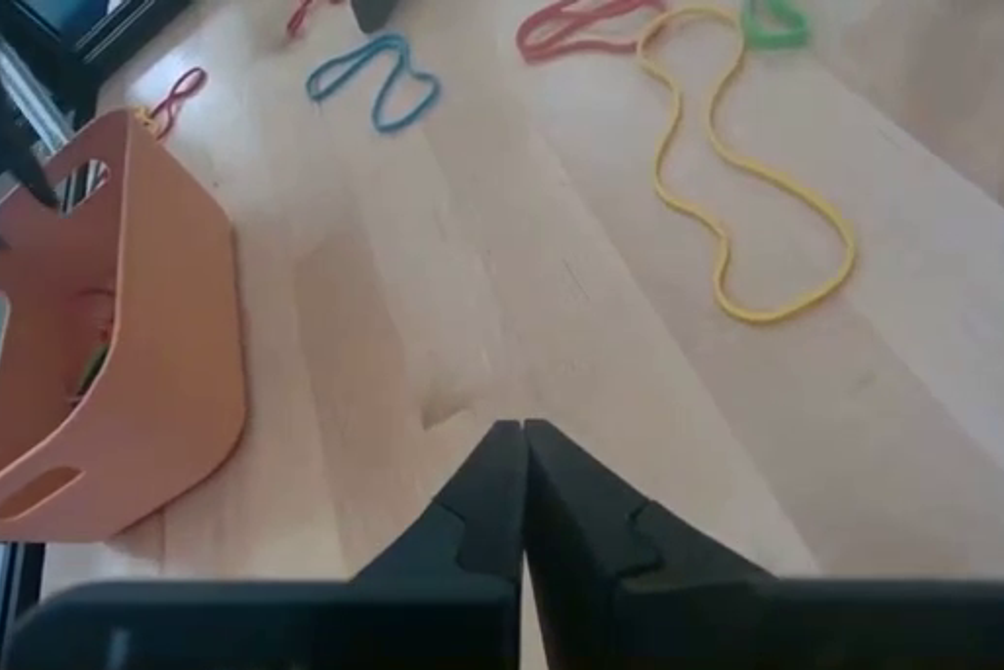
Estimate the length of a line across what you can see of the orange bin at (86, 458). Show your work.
Real span ≈ 19.2 cm
Edges: (44, 540), (161, 146)
Span in the image = √((161 - 44)² + (540 - 146)²) = 411 px
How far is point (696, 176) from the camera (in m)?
0.228
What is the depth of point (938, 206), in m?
0.182
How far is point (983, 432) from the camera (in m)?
0.154
